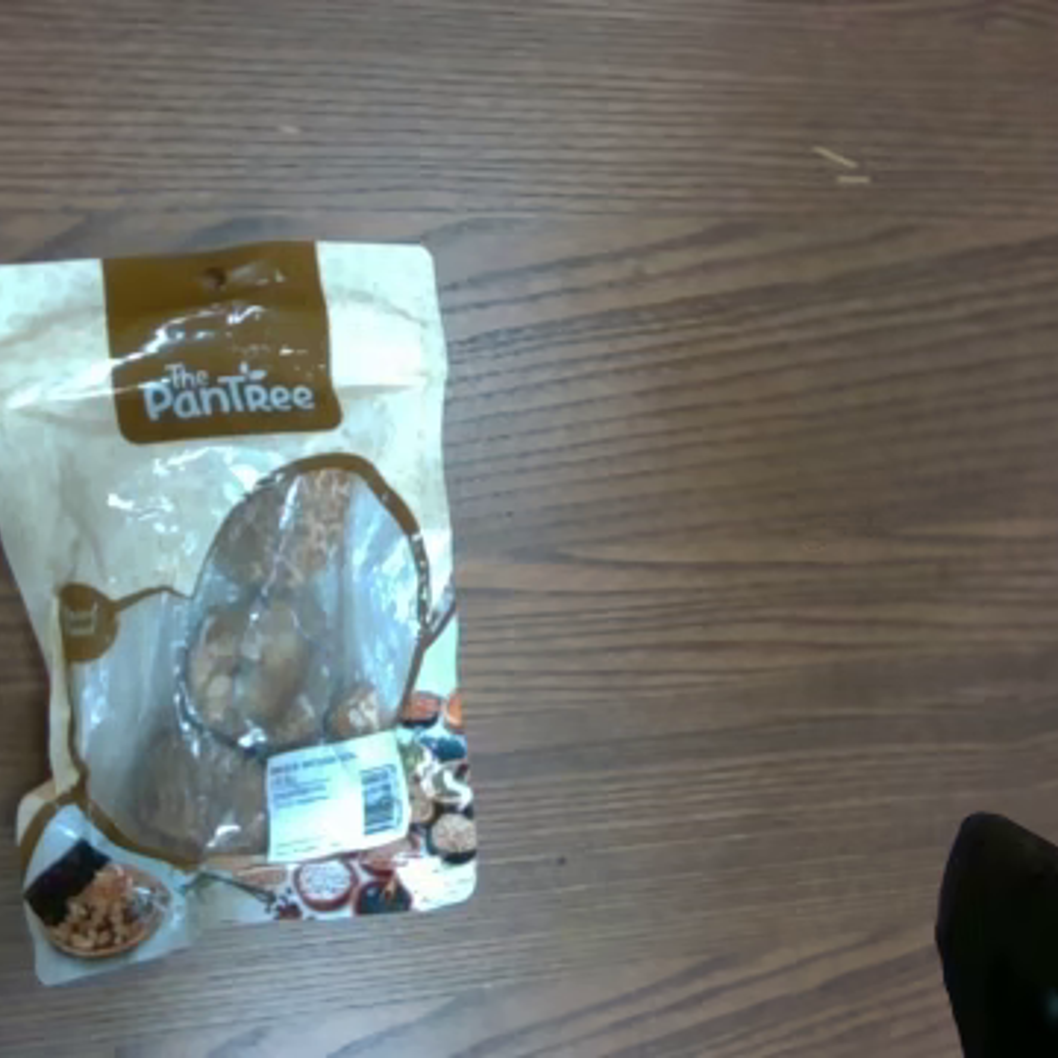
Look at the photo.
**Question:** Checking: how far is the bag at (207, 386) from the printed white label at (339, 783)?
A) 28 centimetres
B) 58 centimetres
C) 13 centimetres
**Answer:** C

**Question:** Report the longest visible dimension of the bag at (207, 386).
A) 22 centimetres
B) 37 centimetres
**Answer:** A

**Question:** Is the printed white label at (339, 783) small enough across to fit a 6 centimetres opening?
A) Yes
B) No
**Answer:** A

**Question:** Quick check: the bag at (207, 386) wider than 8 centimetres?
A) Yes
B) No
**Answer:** A

